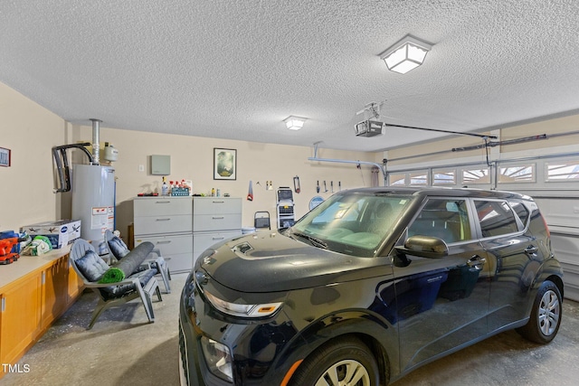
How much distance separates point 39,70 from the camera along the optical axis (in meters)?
2.36

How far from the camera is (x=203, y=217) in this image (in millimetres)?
4527

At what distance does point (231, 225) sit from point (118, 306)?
2118 millimetres

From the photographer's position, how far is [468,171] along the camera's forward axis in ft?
16.2

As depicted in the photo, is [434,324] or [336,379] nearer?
[336,379]

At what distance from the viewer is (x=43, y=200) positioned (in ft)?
10.8

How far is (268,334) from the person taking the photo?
1132 millimetres

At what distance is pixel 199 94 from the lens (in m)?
2.94

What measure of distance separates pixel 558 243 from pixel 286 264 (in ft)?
14.3

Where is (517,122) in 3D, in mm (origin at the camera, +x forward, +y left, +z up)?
(3994, -3669, 1138)

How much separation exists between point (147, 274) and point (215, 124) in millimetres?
2490

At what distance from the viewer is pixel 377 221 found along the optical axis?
1.79 meters

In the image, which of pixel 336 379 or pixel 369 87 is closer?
pixel 336 379

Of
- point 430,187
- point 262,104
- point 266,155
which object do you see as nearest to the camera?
point 430,187

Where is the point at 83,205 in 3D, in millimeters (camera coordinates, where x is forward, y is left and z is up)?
(3570, 2967, -183)

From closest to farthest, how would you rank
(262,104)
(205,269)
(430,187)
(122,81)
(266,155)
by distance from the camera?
(205,269)
(430,187)
(122,81)
(262,104)
(266,155)

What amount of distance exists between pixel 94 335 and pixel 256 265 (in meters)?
2.23

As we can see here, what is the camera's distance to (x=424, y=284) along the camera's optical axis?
1542 mm

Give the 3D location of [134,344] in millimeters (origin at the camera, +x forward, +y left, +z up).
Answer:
(2260, 1415, -1387)

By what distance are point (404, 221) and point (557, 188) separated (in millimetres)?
3765

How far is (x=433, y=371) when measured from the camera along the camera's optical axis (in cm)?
192

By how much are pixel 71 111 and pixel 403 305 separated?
181 inches
